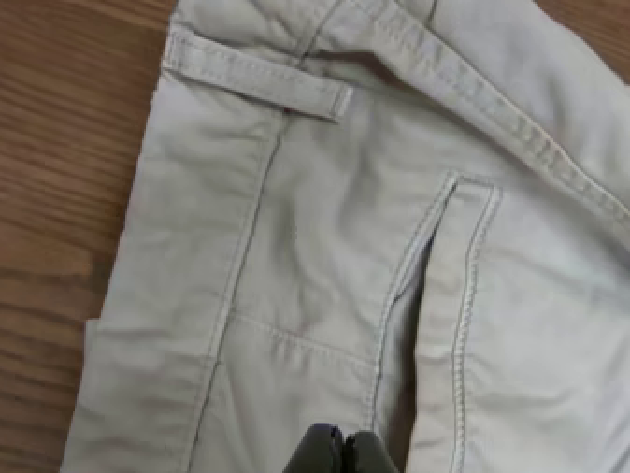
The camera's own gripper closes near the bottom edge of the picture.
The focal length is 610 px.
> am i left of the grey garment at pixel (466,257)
yes
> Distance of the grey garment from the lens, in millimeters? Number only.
188
